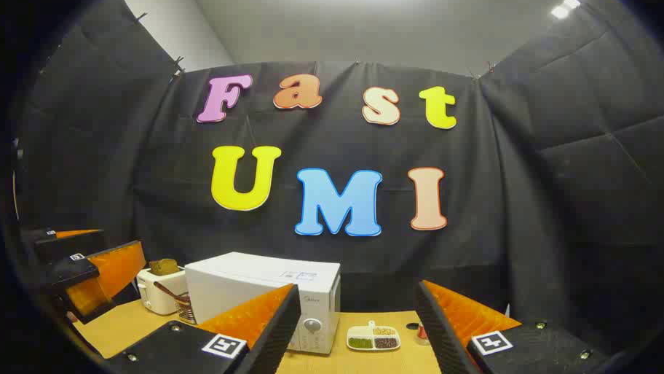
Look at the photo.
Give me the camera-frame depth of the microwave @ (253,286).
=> 0.482 m.
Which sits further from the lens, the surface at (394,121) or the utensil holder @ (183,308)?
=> The surface at (394,121) lies farther out.
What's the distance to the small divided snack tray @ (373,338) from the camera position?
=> Approximately 0.535 m.
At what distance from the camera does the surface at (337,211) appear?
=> Somewhere near 0.929 m.
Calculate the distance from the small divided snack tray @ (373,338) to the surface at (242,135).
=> They're about 1.051 m apart.
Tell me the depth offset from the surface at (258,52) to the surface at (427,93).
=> -1.278 m, approximately.
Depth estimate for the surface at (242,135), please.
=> Around 1.012 m.
